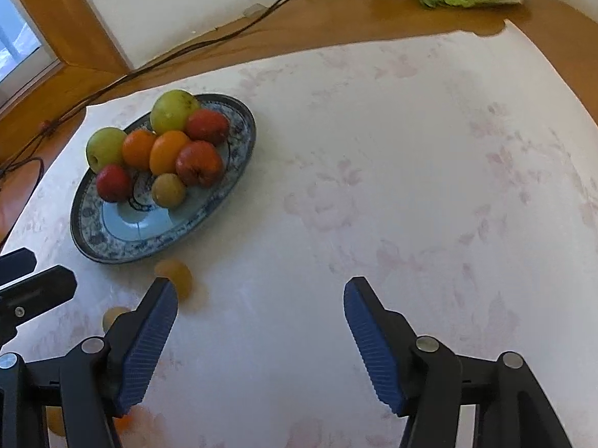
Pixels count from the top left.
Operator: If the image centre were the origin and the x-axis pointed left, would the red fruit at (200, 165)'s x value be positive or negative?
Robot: Positive
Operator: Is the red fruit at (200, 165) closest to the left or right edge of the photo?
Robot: Left
